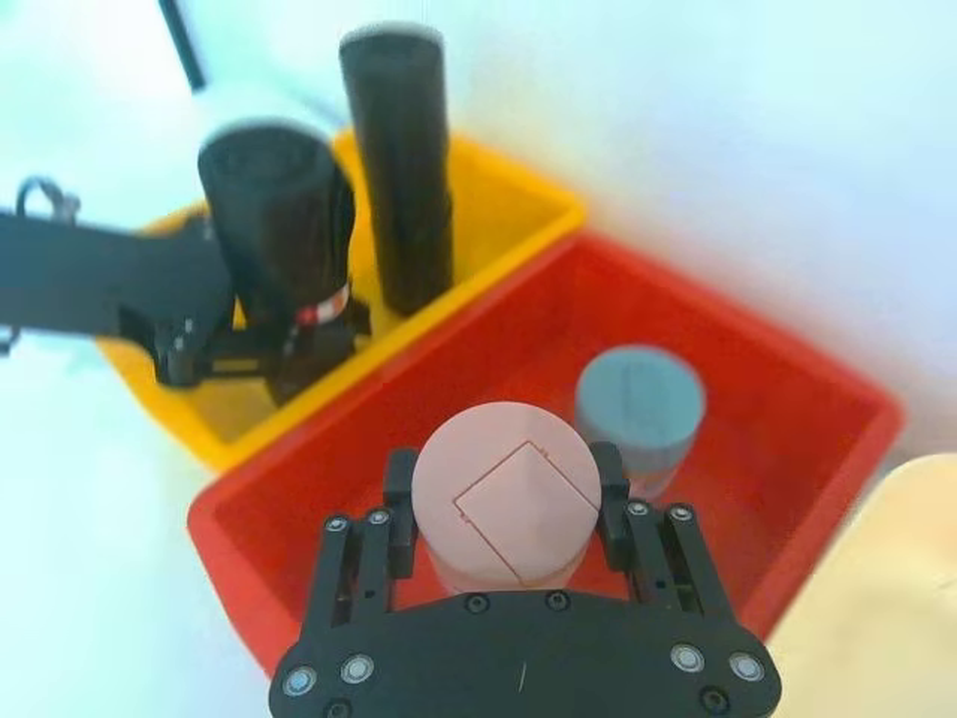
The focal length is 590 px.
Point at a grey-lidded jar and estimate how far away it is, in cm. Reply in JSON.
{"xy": [639, 403], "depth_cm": 23.0}
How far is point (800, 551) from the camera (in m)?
0.203
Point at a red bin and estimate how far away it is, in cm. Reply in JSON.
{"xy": [776, 450], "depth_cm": 28.8}
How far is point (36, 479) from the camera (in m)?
0.309
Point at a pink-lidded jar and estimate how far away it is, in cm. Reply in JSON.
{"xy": [504, 503], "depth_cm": 15.2}
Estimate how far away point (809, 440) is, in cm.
27.2
